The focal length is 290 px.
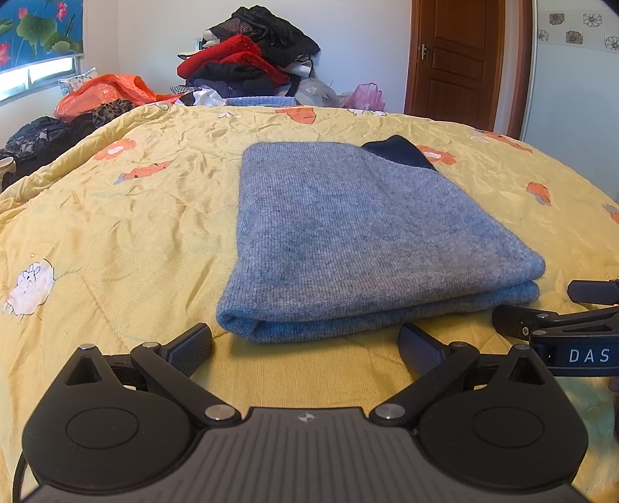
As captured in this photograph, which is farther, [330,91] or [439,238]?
[330,91]

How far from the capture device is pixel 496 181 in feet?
1.15

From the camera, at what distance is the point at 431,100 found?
2.02 meters

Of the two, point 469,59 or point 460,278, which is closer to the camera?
point 460,278

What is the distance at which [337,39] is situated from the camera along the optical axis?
1.84m

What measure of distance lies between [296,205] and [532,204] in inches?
13.20

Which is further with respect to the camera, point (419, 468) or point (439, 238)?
point (439, 238)

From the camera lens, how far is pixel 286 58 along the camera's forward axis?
61.55 inches

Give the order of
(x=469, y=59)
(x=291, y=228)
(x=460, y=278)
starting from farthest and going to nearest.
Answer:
(x=469, y=59) > (x=291, y=228) > (x=460, y=278)

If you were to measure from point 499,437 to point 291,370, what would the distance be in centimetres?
10.4

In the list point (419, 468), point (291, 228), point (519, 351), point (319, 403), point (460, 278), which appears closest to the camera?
point (419, 468)

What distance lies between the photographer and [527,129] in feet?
3.49

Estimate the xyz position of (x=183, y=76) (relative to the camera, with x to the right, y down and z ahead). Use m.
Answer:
(-0.828, -1.233, 1.557)

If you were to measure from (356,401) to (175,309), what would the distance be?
0.378 feet

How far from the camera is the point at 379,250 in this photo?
0.17m

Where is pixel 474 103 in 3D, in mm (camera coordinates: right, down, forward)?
(1511, -1371, 1990)

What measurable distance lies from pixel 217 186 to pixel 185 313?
0.17 m

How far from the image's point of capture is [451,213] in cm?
19.6

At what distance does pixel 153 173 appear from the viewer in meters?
0.33

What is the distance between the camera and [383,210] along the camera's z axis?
196 millimetres

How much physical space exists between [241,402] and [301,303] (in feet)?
0.18

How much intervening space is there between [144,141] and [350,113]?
18.71 inches

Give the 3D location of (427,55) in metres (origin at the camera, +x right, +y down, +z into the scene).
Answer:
(1.002, -1.656, 1.782)
